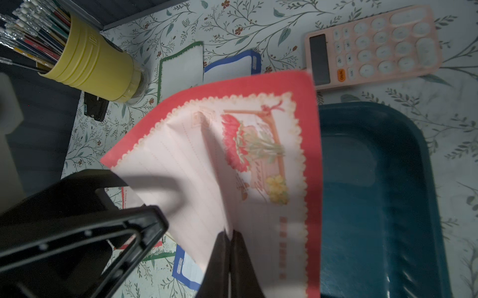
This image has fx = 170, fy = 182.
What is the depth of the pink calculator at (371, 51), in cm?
22.5
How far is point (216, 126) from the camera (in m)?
0.080
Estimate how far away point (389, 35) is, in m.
0.211
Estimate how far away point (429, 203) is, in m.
0.141
